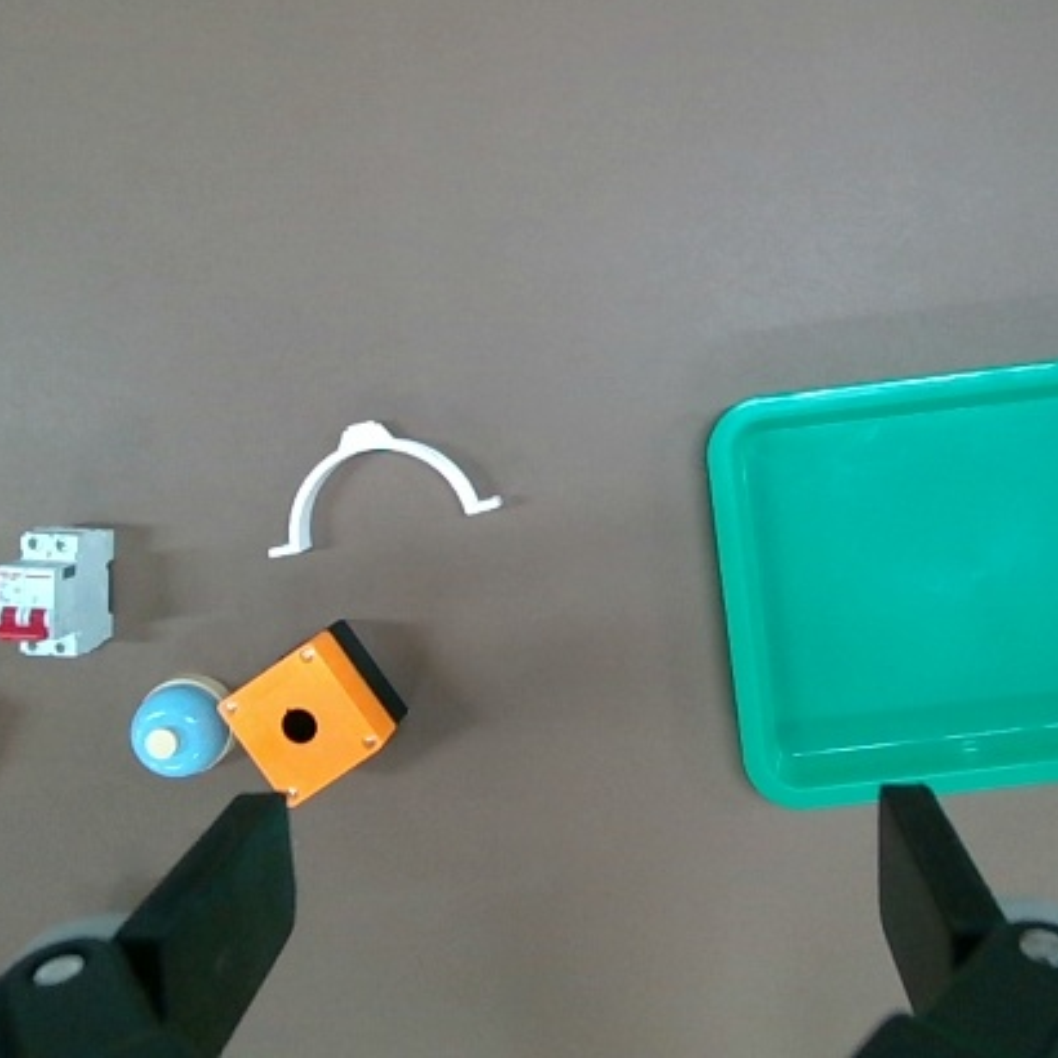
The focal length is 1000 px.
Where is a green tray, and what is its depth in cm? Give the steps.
Pixel: (992, 568)
Opposite edges: (969, 374), (1018, 784)
Apparent size = √((1018 − 969)² + (784 − 374)²) = 413 px
True size ≈ 26.1 cm
Depth = focal length × true size / apparent size = 1000 × 26.1 / 413 = 63.2 cm
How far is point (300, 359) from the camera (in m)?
0.65
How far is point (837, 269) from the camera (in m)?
0.64
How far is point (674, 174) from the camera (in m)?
0.63
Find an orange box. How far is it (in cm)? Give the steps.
Pixel: (321, 710)
Opposite edges: (277, 660), (354, 767)
Apparent size = √((354 − 277)² + (767 − 660)²) = 132 px
True size ≈ 7.9 cm
Depth = focal length × true size / apparent size = 1000 × 7.9 / 132 = 59.8 cm
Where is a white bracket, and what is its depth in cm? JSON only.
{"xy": [367, 437], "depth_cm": 63.6}
